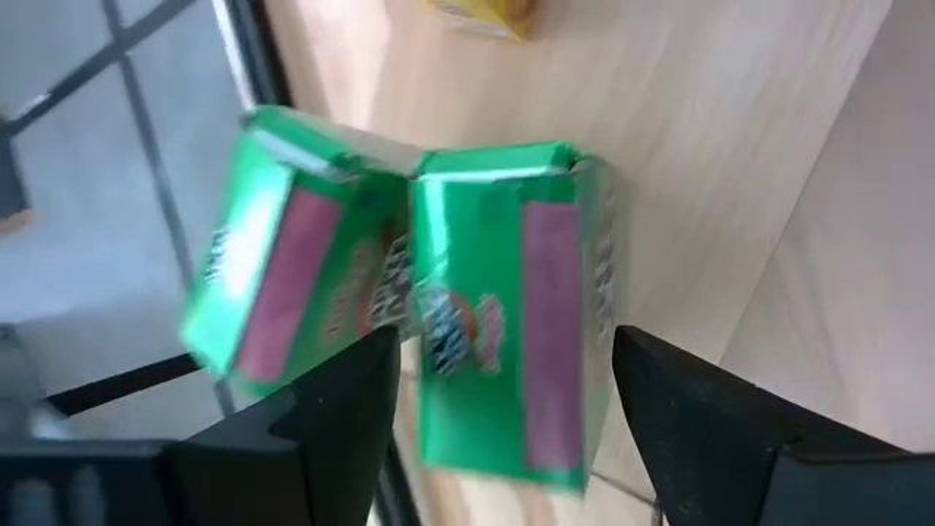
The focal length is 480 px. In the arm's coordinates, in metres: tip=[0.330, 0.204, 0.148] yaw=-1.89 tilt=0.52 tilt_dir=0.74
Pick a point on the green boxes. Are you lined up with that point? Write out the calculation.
Green boxes: pixel (504, 314)
Where the gripper would land: (514, 349)
Offset right in the picture ≈ 0.001 m
Offset up in the picture ≈ 0.010 m
Picture right, in the arm's axes = (cos(yaw), sin(yaw)) = (cos(-1.89), sin(-1.89)) = (-0.314, -0.949)
Picture up, in the arm's axes = (-sin(yaw), cos(yaw)) = (0.949, -0.314)
Move = offset right * picture right + offset up * picture up = 0.001 * (-0.314, -0.949) + 0.010 * (0.949, -0.314) = (0.009, -0.004) m
New position = tip + move = (0.330, 0.204) + (0.009, -0.004) = (0.339, 0.200) m
Length of the move = sqrt(0.009^2 + (-0.004)^2) = 0.010 m
Lined up (within 0.02 m)? 0.010 < 0.02, so yes
